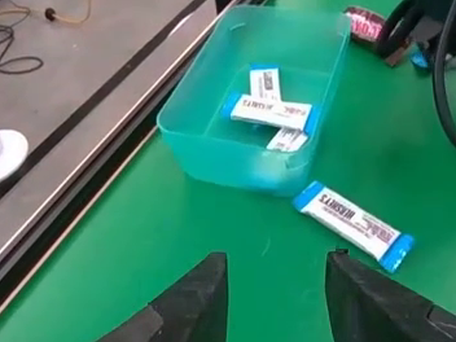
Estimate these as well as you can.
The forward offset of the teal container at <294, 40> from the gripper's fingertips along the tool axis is 0.359 metres.
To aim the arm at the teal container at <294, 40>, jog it 0.045 metres to the right and 0.058 metres up.
